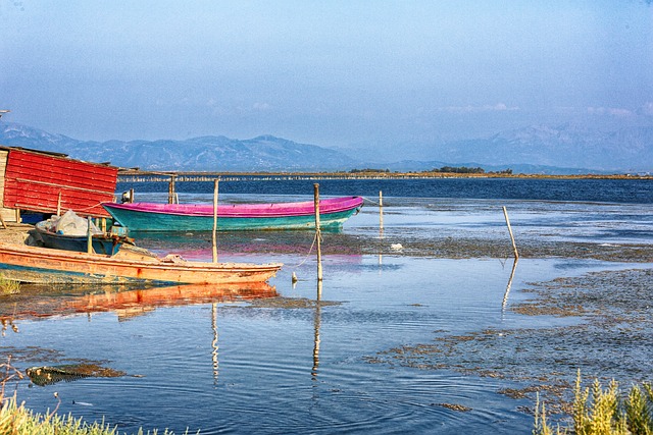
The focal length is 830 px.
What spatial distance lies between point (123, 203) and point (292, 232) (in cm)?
818

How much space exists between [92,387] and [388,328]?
21.4ft

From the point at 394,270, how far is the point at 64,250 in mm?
9795

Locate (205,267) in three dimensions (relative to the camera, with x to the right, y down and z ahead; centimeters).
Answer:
(-315, 130, 2173)

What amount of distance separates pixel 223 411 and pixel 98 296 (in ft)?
33.3

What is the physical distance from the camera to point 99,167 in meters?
33.8

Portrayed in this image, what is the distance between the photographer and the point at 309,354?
14.4 metres

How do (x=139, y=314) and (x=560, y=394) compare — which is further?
(x=139, y=314)

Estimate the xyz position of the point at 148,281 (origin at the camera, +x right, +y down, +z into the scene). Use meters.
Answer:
(-4.64, 1.68, 21.72)

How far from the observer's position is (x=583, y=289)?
71.4 feet

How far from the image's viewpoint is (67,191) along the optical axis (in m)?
32.6

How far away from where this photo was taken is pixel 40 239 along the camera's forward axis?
2380 cm

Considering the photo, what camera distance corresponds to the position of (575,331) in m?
16.2

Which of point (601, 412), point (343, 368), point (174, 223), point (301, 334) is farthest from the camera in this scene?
point (174, 223)

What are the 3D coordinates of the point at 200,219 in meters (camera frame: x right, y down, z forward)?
(-5.98, 0.10, 39.50)

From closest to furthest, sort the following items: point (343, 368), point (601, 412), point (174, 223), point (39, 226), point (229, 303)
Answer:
point (601, 412) < point (343, 368) < point (229, 303) < point (39, 226) < point (174, 223)

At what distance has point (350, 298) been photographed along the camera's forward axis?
67.1ft

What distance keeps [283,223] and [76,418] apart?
30.5 m

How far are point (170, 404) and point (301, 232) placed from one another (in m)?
29.8

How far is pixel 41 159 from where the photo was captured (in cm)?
3159

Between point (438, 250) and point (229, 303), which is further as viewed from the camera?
point (438, 250)

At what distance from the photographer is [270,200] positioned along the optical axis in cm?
7731

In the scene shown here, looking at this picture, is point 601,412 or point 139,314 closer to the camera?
point 601,412
